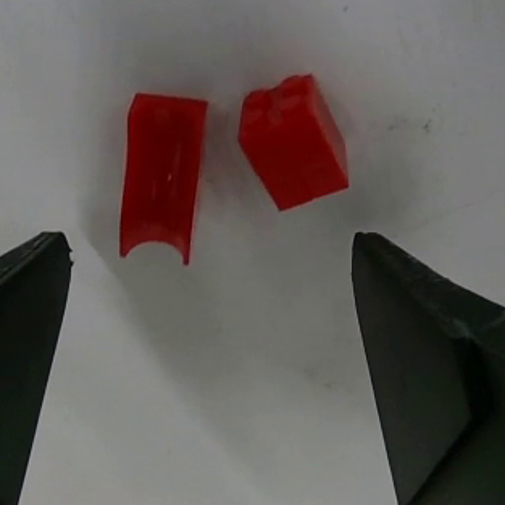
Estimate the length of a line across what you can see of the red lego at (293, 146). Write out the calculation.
Physical size ≈ 2.4 cm
Edges: (270, 88), (314, 198)
Size in the image = √((314 - 270)² + (198 - 88)²) = 118 px
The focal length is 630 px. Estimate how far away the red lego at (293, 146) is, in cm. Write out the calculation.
Distance = focal length · physical size / size in the image = 630 · 2.4 / 118 = 12.8 cm
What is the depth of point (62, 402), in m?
0.21
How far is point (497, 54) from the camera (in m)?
0.12
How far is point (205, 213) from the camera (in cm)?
15.6
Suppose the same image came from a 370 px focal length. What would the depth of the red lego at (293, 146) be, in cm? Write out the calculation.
Distance = focal length · physical size / size in the image = 370 · 2.4 / 118 = 7.5 cm
